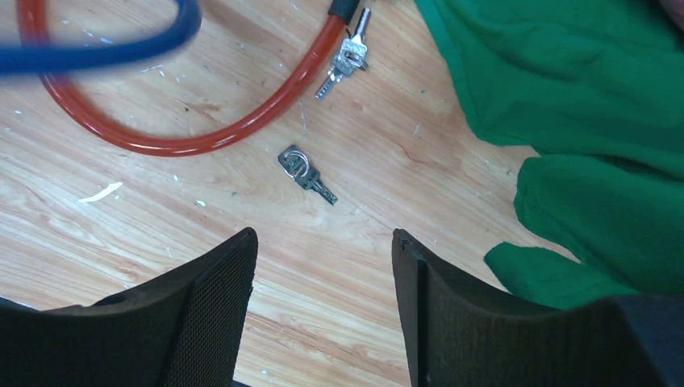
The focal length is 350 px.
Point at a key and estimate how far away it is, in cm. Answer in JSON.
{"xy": [307, 175], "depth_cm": 27.0}
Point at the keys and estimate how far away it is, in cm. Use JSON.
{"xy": [347, 58], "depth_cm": 24.9}
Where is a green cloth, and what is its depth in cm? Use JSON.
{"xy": [565, 97], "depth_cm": 26.6}
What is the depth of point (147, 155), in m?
0.252
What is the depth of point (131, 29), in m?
0.232
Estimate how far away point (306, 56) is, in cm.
24.2
